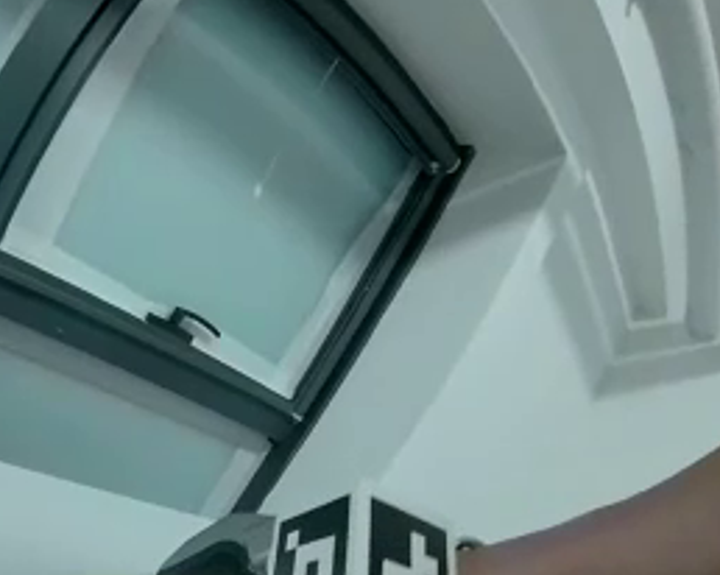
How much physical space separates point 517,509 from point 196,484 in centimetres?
118.9

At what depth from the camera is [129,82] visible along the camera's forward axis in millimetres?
753

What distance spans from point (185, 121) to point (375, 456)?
0.808 m

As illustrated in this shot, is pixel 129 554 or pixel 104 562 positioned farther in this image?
pixel 129 554

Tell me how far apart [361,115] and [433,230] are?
33.6 centimetres

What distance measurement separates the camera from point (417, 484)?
0.967 metres

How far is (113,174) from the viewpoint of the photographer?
74.9 centimetres

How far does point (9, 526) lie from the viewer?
23.2cm

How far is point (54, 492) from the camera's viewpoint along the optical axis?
330 millimetres

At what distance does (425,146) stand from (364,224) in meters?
0.264

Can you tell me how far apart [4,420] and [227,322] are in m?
0.547

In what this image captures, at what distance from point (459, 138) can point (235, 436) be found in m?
1.018

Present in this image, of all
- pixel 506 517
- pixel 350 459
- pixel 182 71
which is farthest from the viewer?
pixel 506 517

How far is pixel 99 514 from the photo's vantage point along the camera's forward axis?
1.148 ft

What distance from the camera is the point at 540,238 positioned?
42.53 inches

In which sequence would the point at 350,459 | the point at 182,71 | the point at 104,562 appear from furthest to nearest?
the point at 350,459
the point at 182,71
the point at 104,562

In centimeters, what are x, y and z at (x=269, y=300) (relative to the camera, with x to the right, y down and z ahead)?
(-20.9, 2.5, 102.1)

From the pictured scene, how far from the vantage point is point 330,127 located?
1067 mm

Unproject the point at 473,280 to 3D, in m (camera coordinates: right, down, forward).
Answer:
(0.257, -0.021, 1.060)

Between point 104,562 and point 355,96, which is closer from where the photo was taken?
point 104,562

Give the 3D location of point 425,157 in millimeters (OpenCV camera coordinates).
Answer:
(178, -340, 1226)

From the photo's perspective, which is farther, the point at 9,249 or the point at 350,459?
the point at 350,459

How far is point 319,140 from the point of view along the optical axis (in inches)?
41.46
